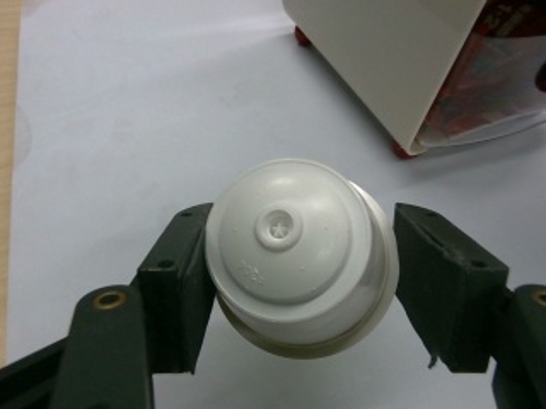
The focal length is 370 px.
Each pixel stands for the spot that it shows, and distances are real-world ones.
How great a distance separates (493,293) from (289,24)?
277 millimetres

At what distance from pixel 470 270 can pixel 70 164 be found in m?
0.195

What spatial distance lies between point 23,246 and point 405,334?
0.171m

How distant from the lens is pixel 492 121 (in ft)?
0.593

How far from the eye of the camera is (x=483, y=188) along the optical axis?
20.0 centimetres

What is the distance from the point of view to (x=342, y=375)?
0.139 meters

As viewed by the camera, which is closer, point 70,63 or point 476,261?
point 476,261

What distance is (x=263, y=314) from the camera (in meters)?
0.077

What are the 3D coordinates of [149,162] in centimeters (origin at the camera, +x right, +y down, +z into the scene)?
(-6.6, -2.2, 19.9)

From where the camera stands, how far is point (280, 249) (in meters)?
0.077

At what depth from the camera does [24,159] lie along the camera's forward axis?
0.646 feet

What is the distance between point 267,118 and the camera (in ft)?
0.737

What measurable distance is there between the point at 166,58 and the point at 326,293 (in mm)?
234

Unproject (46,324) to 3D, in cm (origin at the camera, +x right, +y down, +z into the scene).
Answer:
(-8.9, 4.8, 14.6)

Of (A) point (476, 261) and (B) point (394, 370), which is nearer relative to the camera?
(A) point (476, 261)

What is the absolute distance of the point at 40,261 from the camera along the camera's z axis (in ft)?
0.531

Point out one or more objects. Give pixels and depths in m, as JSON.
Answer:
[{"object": "cream-coloured dispenser box", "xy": [391, 63], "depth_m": 0.177}, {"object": "white capsule", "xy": [301, 256], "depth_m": 0.077}]

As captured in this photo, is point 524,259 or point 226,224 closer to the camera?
point 226,224
